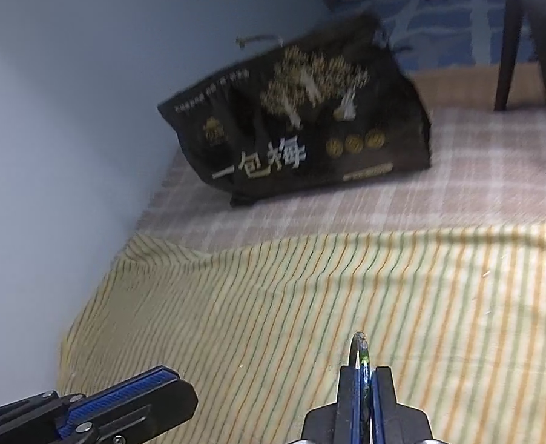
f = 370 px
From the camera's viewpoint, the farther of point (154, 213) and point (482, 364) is point (154, 213).
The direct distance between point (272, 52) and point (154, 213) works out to 33 centimetres.
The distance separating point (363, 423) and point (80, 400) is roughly 12 centimetres.
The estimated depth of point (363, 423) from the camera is 9 centimetres.
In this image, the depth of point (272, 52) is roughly 29 centimetres.
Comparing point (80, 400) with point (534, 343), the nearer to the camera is point (80, 400).
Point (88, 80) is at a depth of 49 centimetres.
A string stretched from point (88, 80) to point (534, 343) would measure 61 centimetres.
